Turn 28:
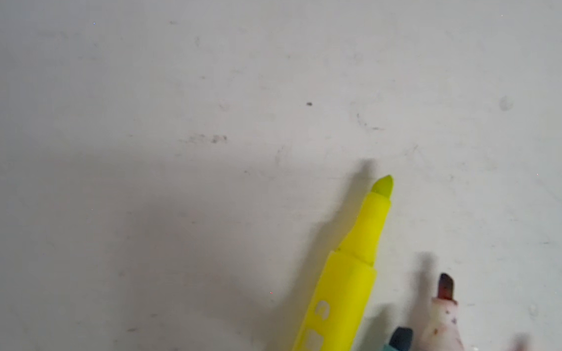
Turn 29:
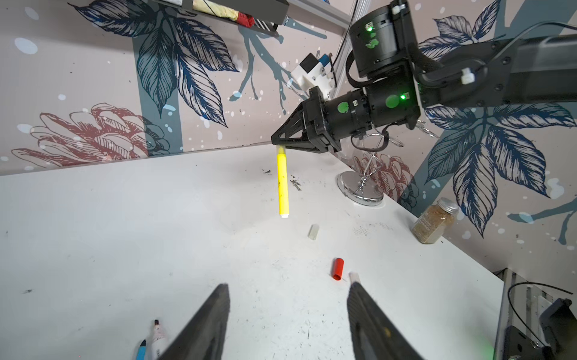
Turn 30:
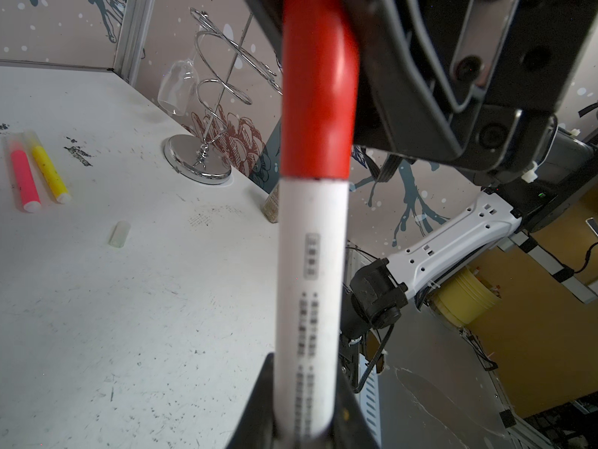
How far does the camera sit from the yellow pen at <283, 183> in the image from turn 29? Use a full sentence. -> The range from the camera to the yellow pen at <283, 183> in the image from turn 29 is 13.1 inches.
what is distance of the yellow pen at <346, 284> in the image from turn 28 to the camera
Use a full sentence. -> Looking through the camera, the yellow pen at <346, 284> in the image from turn 28 is about 3.6 inches away.
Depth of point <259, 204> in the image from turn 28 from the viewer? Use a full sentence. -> Point <259, 204> in the image from turn 28 is at a depth of 4.0 inches.
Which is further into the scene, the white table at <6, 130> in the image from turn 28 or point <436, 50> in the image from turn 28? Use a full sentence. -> Comparing how far the white table at <6, 130> in the image from turn 28 and point <436, 50> in the image from turn 28 are from the camera, the farther is point <436, 50> in the image from turn 28.
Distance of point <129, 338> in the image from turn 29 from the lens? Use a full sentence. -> Point <129, 338> in the image from turn 29 appears at a camera distance of 9.6 inches.
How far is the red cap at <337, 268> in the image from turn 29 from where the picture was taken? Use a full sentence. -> The red cap at <337, 268> in the image from turn 29 has a depth from the camera of 15.1 inches.
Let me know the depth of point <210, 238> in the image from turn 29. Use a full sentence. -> Along the camera's viewing axis, point <210, 238> in the image from turn 29 is 14.9 inches out.
